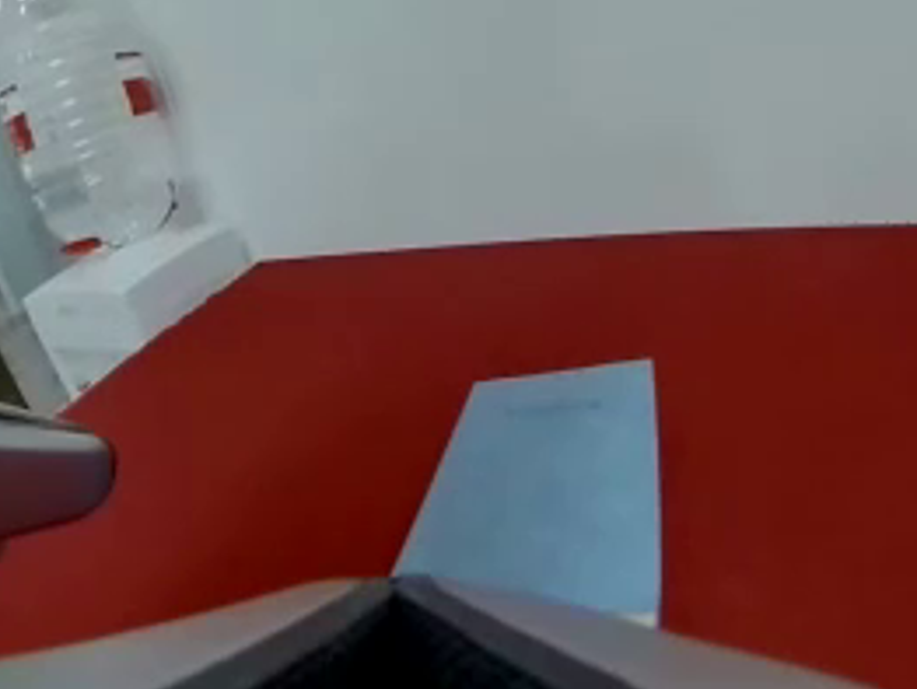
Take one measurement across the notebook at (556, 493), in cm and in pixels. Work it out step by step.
Actual size: about 15.0 cm
Edge pixels: (428, 493), (659, 493)
Size in the image = 659 - 428 = 231 px
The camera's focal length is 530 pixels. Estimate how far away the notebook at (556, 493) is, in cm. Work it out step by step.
Depth = focal length * actual size / size in the image = 530 * 15.0 / 231 = 34.4 cm
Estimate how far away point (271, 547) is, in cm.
34.4
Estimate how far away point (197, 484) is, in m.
0.42
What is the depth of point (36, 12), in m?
0.65
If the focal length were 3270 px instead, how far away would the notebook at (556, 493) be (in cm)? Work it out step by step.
Depth = focal length * actual size / size in the image = 3270 * 15.0 / 231 = 212.3 cm
